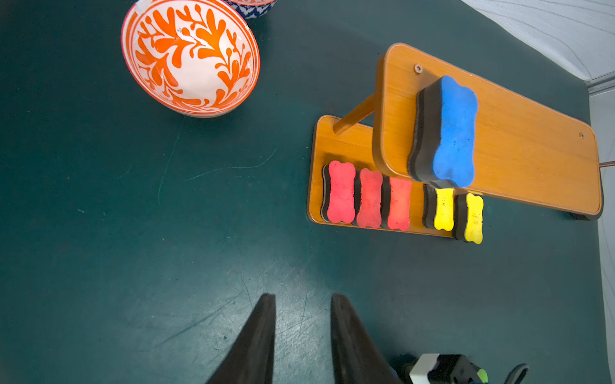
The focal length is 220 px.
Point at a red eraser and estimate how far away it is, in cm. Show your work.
Position in the image: (338, 172)
Edges: (337, 222), (340, 162)
Span in the image = sqrt((340 - 337)^2 + (222 - 162)^2) = 60 px
Real span: about 6.9 cm
Distance from the camera = focal length * real span / span in the image = 220 * 6.9 / 60 = 25.3 cm
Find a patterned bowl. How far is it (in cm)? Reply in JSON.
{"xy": [189, 42], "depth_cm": 22.7}
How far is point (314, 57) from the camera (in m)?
0.301
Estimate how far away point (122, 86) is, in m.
0.224
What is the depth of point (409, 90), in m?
0.162
